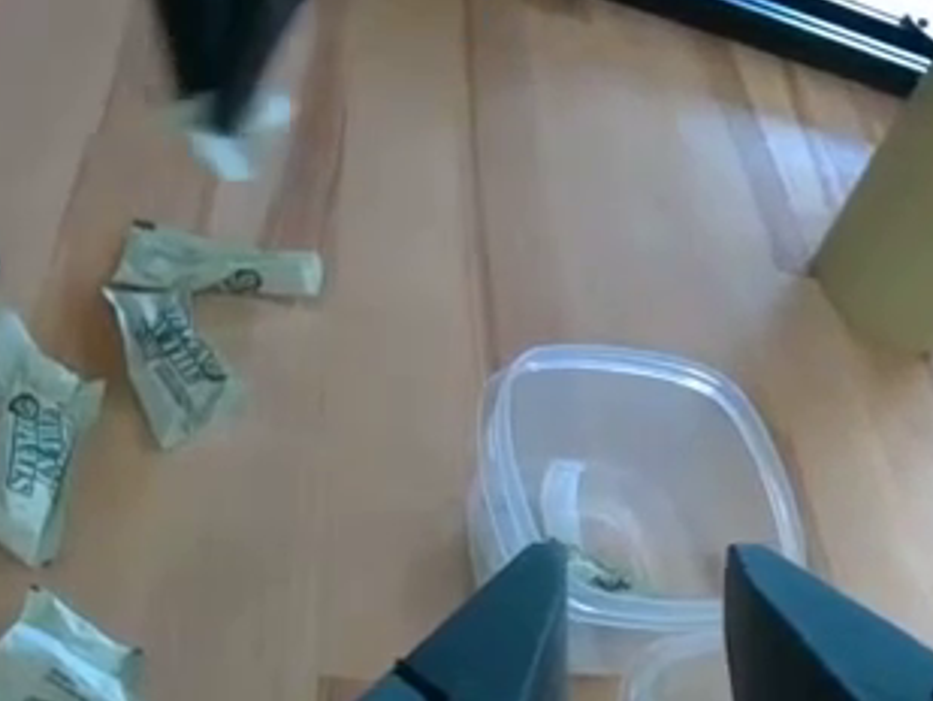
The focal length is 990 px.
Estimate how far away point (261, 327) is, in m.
0.313
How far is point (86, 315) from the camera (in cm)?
29.0
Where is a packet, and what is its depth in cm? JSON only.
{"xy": [188, 388], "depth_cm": 28.0}
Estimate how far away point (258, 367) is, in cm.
30.3
